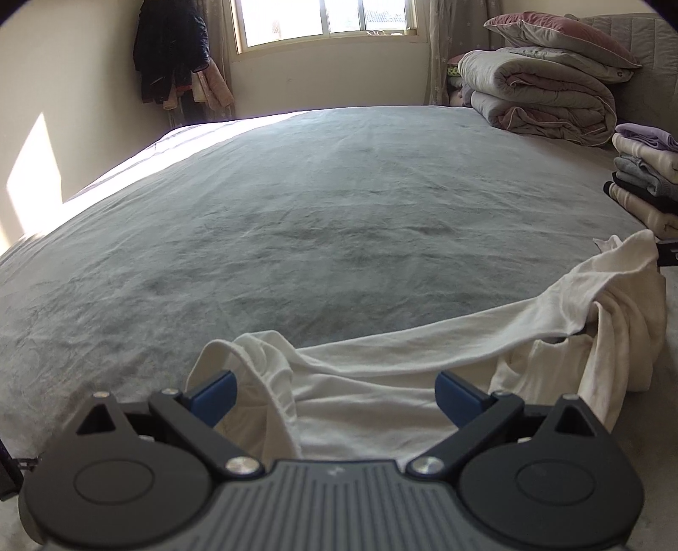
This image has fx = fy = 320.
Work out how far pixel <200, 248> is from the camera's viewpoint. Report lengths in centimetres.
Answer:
Looks like 35.2 cm.
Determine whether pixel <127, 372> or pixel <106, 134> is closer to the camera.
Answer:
That would be pixel <127, 372>.
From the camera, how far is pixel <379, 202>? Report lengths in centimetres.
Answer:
Around 39.9 cm.
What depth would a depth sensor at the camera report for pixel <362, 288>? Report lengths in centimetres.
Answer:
Depth: 26.6 cm.
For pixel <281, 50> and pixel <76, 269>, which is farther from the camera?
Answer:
Pixel <281, 50> lies farther out.
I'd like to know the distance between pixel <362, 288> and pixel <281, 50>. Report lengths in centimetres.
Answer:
The distance is about 248.7 cm.
